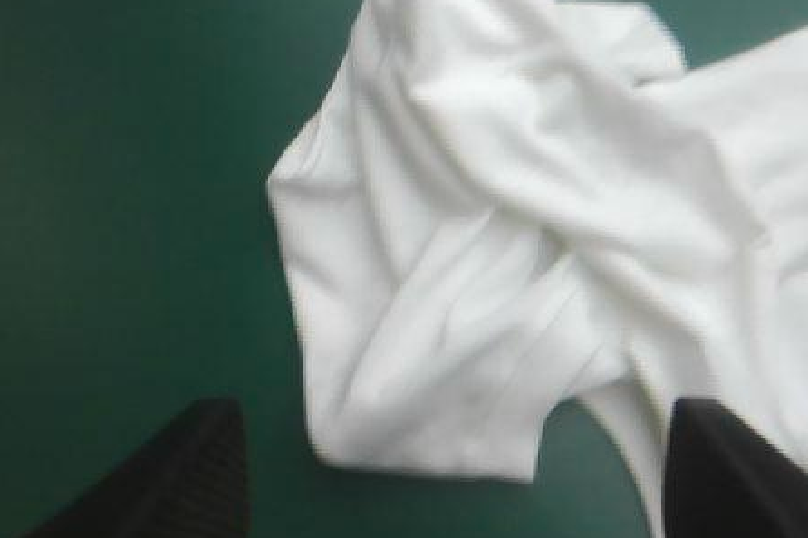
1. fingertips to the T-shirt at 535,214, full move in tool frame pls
3.2 cm right; 4.4 cm down; 21.6 cm forward.
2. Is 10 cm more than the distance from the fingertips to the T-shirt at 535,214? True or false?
False.
